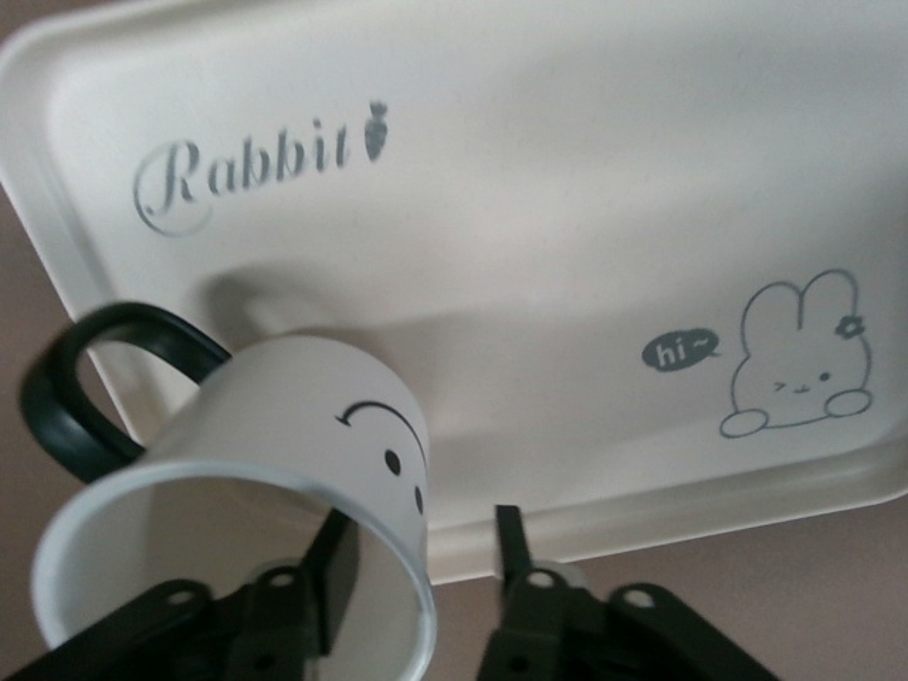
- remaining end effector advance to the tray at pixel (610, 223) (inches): 1.1
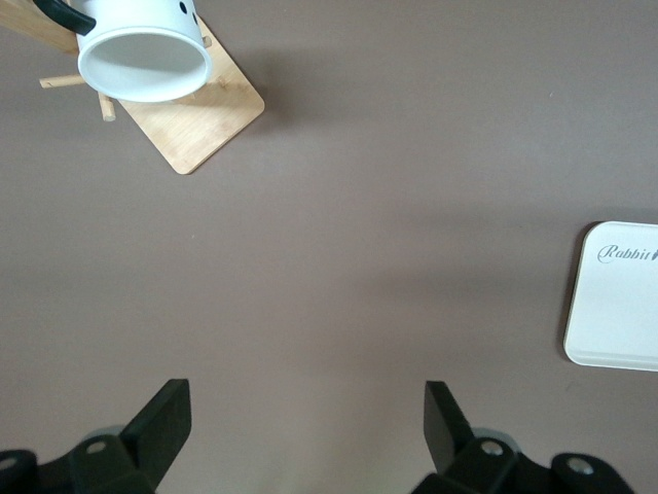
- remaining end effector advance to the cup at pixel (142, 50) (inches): 6.6
